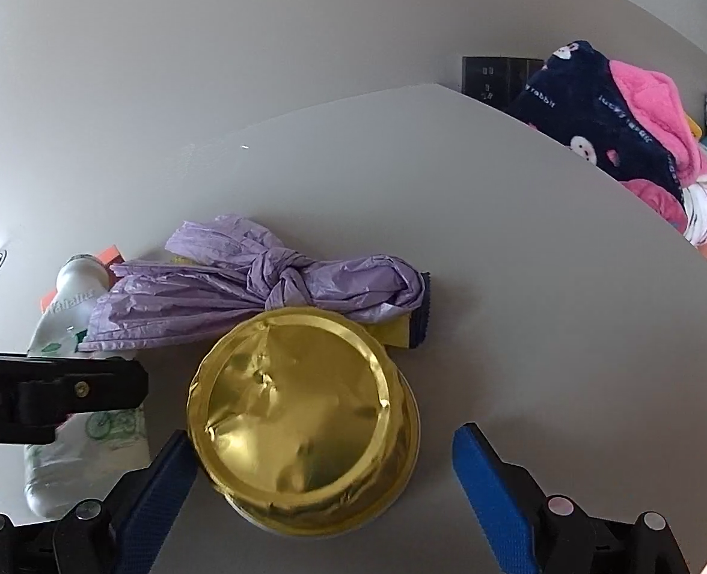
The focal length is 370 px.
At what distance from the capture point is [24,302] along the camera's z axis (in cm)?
21.0

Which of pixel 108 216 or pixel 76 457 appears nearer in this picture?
pixel 76 457

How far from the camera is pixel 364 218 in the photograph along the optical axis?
0.227 meters

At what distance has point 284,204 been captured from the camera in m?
0.245

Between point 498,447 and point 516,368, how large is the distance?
3.8 cm

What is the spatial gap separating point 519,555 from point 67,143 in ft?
1.476

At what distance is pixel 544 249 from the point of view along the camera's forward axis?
7.86 inches

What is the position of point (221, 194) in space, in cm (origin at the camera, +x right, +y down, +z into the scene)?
(-9.9, -7.3, 26.6)

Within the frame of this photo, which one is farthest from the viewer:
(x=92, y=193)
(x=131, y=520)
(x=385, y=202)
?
(x=92, y=193)

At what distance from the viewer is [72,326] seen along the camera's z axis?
5.49 inches

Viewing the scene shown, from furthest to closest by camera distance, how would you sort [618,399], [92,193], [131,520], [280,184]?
[92,193] > [280,184] > [618,399] > [131,520]

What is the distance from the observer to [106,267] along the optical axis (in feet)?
0.596

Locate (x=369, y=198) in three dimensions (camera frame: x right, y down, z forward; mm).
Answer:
(11, -59, 241)

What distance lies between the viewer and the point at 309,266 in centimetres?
14.5

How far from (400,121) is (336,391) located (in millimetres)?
308

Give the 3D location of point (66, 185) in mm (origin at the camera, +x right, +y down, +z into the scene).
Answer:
(-306, -124, 301)

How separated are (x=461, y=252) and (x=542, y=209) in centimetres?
8.3

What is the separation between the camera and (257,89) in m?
0.350

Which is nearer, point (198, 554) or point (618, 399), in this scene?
point (198, 554)

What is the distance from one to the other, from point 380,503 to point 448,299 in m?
0.105

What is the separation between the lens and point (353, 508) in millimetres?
94

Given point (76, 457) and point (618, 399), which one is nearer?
point (76, 457)

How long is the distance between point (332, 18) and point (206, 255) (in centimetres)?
32.3
